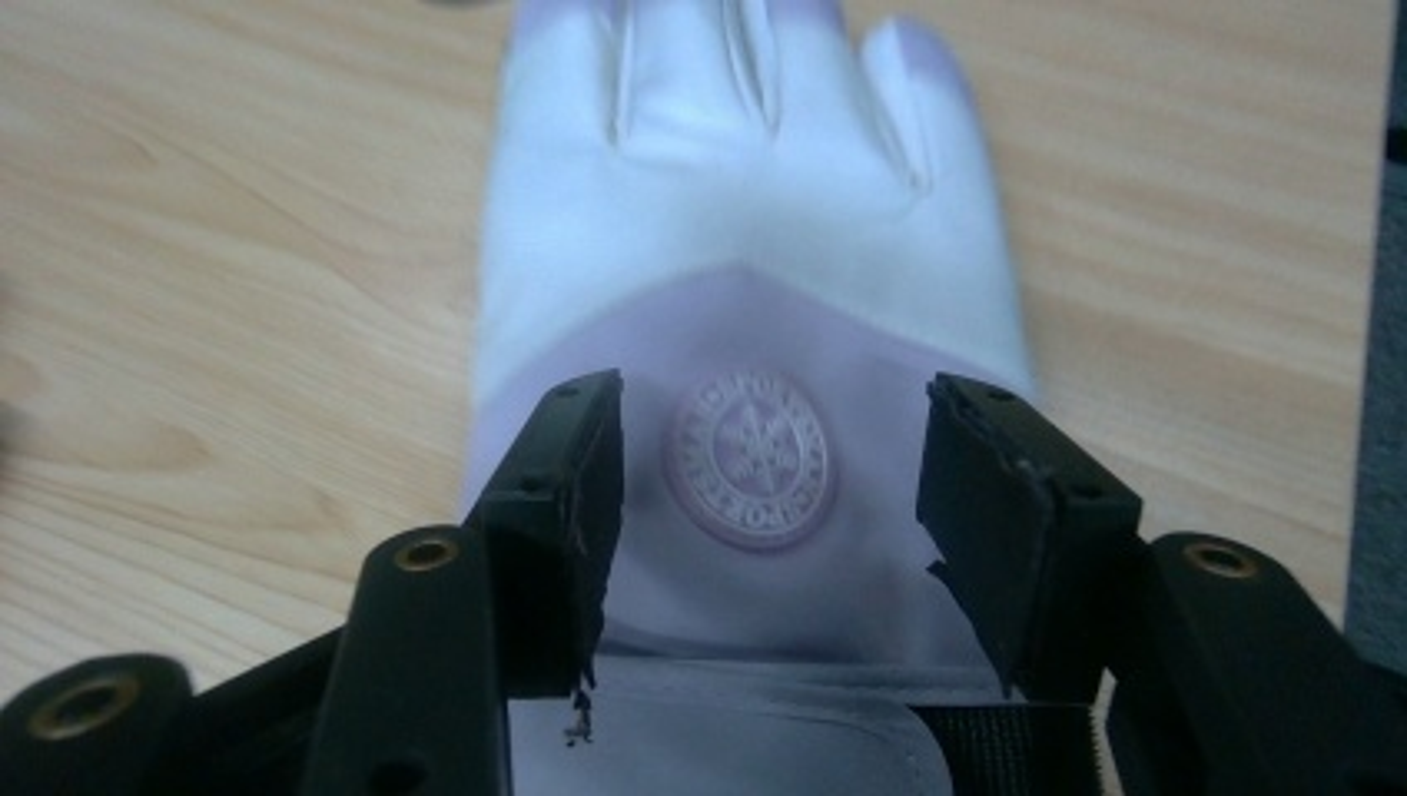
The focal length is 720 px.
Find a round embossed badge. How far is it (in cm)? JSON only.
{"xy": [748, 452], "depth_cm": 10.4}
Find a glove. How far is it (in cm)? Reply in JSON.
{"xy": [748, 250], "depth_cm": 12.7}
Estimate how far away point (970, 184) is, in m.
0.141
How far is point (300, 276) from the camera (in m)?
0.176
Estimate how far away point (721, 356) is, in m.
0.105
